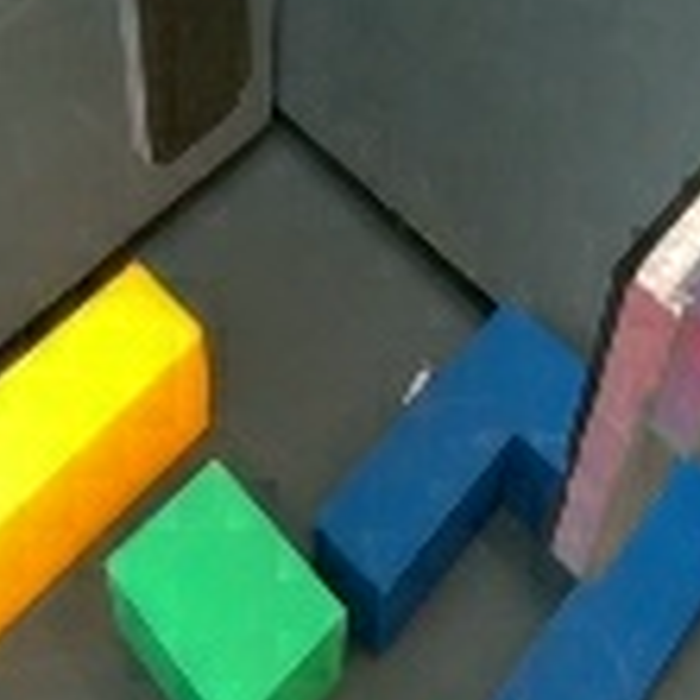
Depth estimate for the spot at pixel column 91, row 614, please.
12.5in
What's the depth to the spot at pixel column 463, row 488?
12.3in
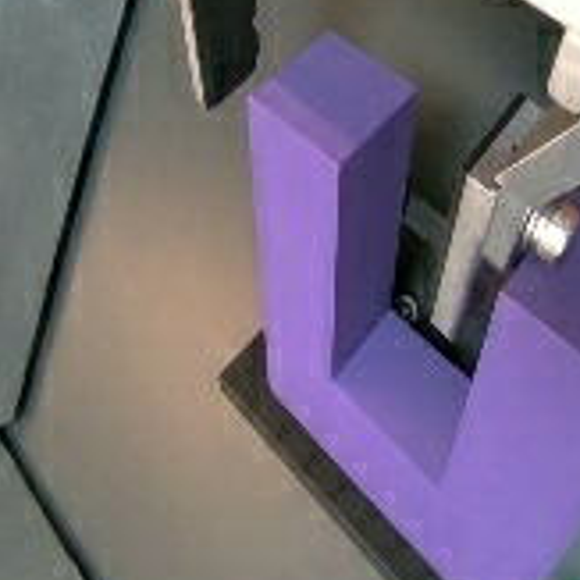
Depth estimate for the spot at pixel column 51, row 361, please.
13.2in
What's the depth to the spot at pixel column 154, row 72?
11.3in
